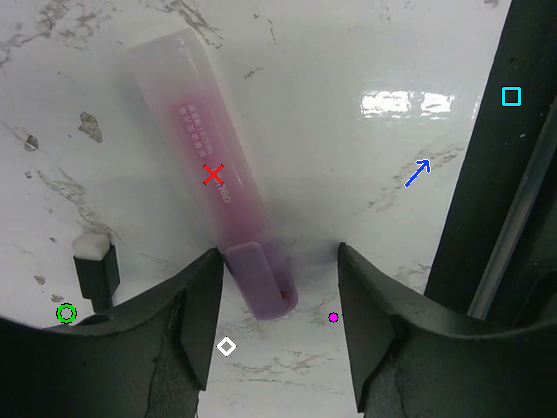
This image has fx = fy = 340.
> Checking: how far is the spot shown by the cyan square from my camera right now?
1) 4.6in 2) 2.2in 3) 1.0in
1
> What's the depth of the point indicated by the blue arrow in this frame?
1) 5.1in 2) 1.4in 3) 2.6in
1
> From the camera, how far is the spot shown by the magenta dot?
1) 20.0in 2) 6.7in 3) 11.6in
2
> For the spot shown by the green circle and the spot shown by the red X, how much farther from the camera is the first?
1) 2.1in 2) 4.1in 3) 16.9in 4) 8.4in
1
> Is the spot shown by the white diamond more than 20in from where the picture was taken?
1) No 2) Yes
1
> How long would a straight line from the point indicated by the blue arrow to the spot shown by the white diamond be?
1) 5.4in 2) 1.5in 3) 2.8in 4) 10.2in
1
